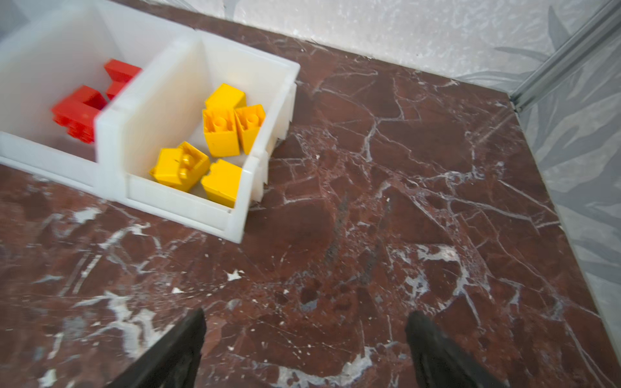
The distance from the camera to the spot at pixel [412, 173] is 30 cm.
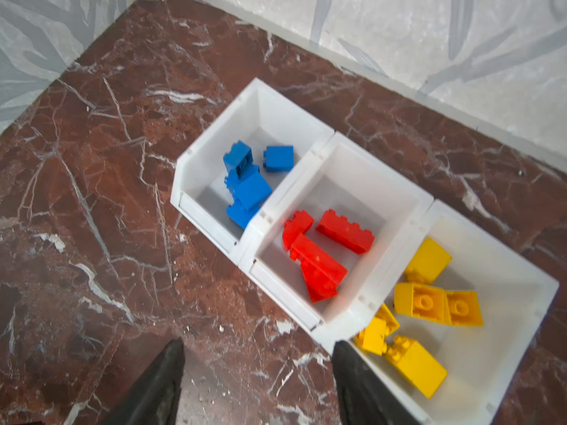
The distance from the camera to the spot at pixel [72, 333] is 28 cm.
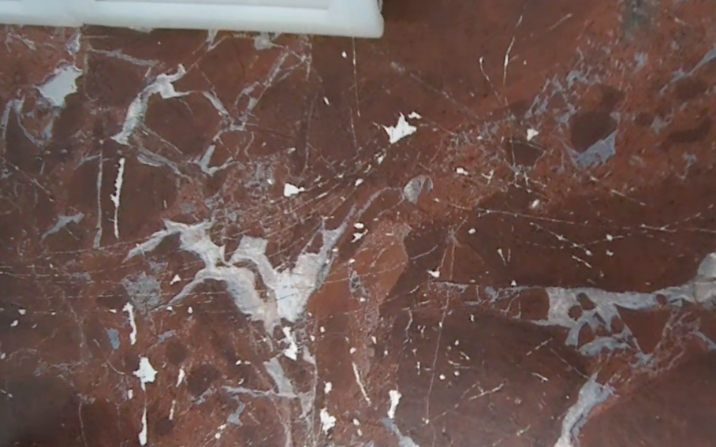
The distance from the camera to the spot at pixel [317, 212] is 23 cm.
